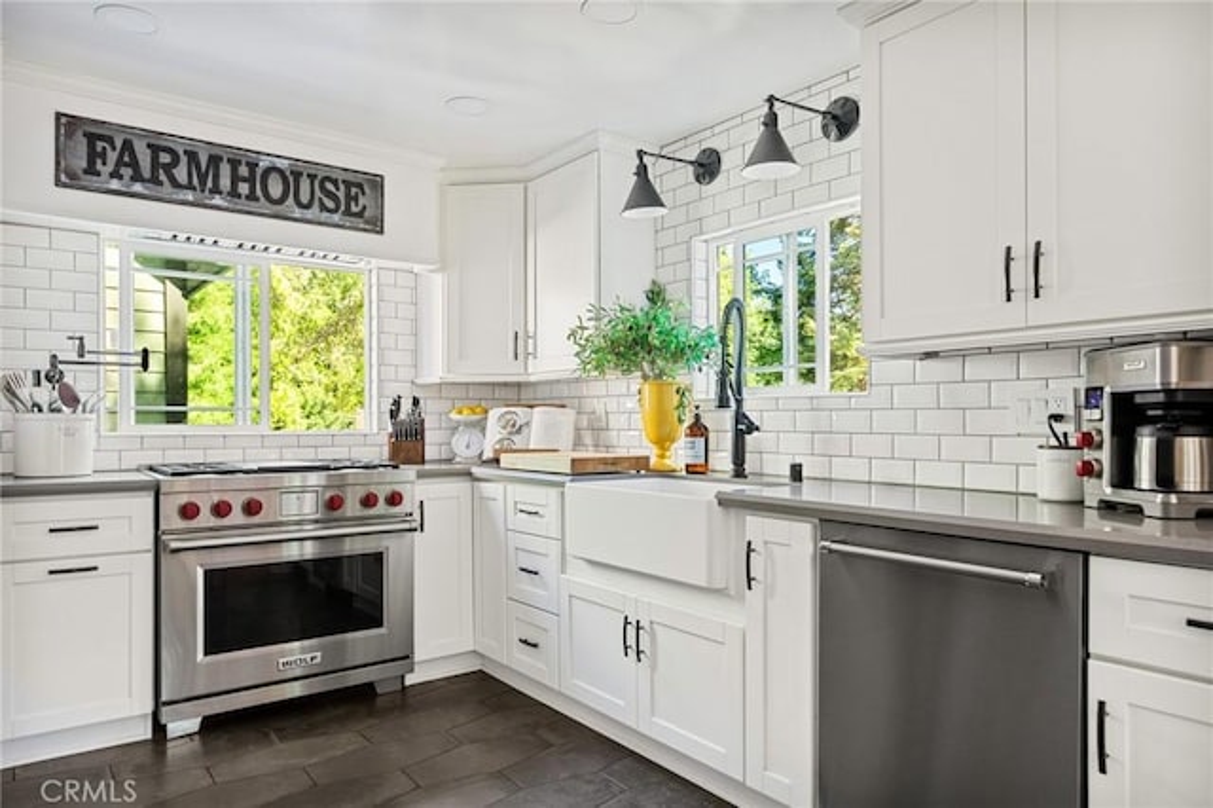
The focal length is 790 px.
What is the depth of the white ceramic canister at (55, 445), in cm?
282.4
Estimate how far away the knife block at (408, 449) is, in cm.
376.6
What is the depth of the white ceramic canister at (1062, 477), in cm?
203.1
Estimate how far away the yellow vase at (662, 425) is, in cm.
316.4
